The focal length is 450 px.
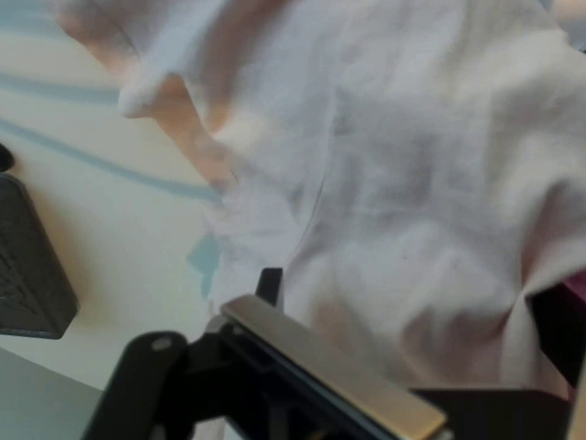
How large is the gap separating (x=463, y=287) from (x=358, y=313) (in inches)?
1.47

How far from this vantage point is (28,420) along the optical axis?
55.5 cm

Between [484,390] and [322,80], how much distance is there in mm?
112

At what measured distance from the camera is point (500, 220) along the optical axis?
5.16 inches

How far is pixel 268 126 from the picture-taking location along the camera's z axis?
0.584 ft

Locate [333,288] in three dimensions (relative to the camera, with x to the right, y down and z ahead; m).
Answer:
(0.015, 0.026, 0.167)

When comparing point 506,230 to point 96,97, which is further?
point 96,97

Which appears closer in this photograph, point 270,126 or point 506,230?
point 506,230

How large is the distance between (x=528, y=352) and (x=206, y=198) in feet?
0.58

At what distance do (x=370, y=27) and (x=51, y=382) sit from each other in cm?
50.3

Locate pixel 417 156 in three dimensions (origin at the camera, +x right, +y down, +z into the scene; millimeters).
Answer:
(40, -20, 142)

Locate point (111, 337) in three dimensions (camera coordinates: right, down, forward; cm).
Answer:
(-14.7, 9.5, 37.5)

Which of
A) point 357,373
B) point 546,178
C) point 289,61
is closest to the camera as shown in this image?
point 357,373

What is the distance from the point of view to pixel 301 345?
9.7cm

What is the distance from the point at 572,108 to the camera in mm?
126

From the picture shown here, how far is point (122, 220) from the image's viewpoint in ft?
0.90

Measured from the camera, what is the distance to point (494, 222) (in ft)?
0.43

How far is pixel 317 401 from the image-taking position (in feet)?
0.27

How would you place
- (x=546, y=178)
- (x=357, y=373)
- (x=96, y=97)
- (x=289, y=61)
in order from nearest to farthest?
(x=357, y=373) < (x=546, y=178) < (x=289, y=61) < (x=96, y=97)

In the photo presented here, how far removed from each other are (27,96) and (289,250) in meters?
0.15

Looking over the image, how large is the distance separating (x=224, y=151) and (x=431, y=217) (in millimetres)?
96

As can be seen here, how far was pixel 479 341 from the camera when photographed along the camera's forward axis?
14.2 cm

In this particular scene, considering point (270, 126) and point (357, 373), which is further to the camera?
point (270, 126)
